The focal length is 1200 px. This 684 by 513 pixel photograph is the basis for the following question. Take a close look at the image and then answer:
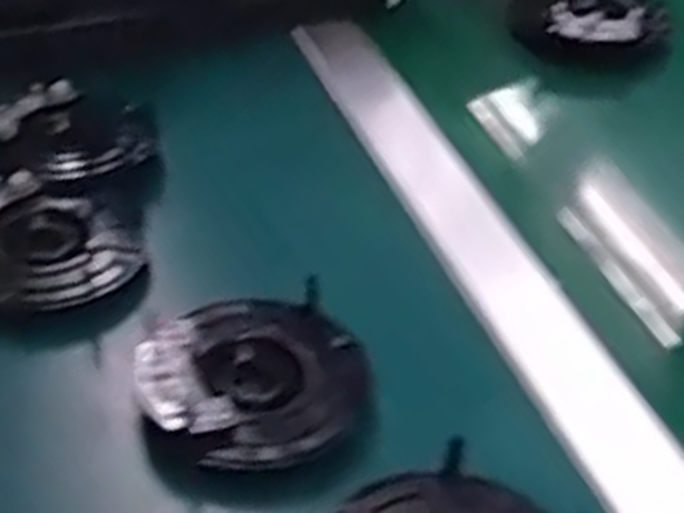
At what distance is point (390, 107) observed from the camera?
2.768 feet

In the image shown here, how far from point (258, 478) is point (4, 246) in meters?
0.189

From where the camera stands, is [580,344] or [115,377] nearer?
[115,377]

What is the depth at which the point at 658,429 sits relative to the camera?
88.7 centimetres

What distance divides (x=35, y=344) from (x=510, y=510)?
241mm

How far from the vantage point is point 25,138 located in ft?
2.183

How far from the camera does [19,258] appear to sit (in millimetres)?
596

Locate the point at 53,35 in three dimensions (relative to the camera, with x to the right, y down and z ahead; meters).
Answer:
(-0.180, -0.139, 0.740)

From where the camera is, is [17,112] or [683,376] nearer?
[17,112]

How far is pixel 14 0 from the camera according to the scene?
2.395 feet

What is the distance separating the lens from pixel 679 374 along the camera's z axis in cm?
88.6

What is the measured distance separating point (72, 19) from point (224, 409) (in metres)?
0.342

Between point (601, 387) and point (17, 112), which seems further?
point (601, 387)

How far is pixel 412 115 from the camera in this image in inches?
33.52

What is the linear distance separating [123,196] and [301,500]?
20.9 centimetres

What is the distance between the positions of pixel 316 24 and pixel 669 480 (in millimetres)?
399

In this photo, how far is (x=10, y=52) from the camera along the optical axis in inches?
29.12

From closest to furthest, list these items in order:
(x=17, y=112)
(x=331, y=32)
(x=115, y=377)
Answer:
(x=115, y=377)
(x=17, y=112)
(x=331, y=32)

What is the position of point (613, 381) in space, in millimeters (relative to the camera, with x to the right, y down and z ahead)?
(191, 88, 884)

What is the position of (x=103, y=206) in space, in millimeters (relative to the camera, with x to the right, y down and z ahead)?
(-126, -26, 626)

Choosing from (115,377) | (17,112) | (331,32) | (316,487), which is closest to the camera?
(316,487)

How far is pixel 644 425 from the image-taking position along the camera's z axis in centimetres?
88.2

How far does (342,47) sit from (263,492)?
39.8 cm
